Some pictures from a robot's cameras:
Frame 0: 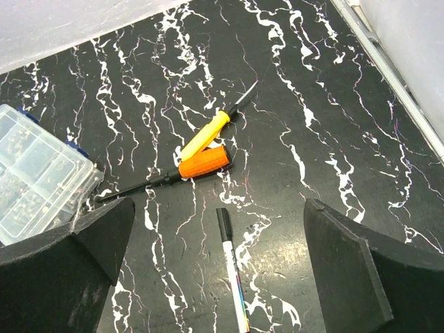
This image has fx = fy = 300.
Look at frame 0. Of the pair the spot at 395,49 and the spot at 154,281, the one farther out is the spot at 395,49.
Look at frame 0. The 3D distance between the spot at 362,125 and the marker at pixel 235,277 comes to 9.3 inches.
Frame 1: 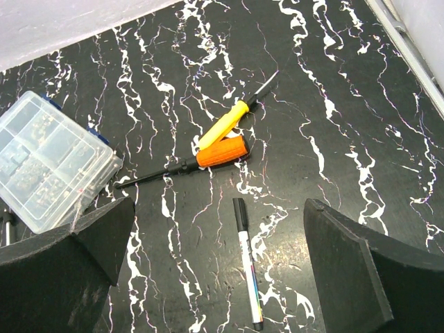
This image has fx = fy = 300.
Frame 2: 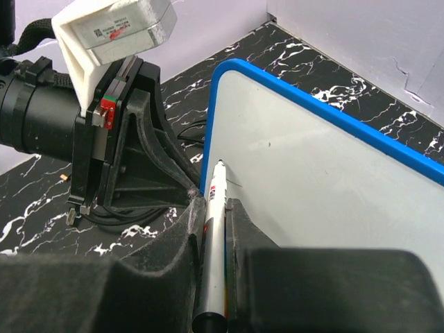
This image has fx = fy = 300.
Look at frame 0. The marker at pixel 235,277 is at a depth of 12.5 inches.
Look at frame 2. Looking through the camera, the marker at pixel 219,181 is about 6.5 inches away.
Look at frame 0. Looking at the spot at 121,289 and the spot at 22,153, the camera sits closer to the spot at 121,289.
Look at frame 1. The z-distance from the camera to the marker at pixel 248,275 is 12.4 inches.
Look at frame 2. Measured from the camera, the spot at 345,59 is 23.7 inches away.
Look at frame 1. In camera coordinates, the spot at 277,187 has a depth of 13.9 inches.
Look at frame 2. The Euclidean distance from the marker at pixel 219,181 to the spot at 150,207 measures 4.0 inches.
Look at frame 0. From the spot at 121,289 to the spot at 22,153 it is 9.0 inches.
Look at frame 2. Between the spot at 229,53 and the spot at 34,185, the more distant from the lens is the spot at 229,53.
